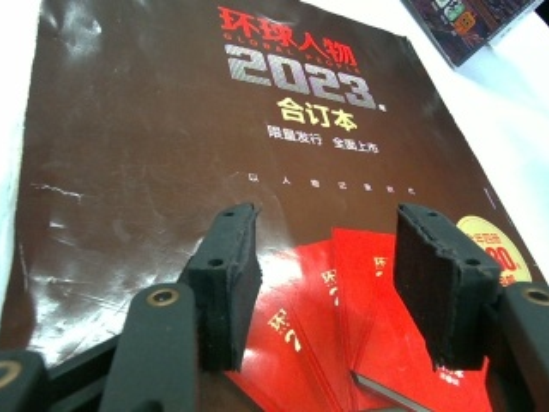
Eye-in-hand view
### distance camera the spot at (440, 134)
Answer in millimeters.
207 millimeters or so.

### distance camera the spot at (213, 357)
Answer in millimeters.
73 millimeters or so.

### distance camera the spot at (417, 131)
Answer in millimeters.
198 millimeters or so.

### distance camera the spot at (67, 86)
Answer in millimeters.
119 millimeters or so.

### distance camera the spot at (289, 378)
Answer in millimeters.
99 millimeters or so.

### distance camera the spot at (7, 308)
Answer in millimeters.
83 millimeters or so.

